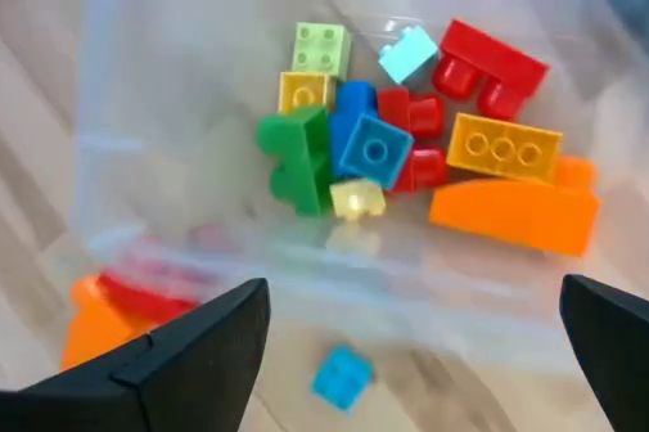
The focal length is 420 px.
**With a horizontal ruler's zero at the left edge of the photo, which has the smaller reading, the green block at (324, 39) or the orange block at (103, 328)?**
the orange block

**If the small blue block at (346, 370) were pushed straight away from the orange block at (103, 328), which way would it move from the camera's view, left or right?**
right

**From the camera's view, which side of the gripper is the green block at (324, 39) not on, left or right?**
right

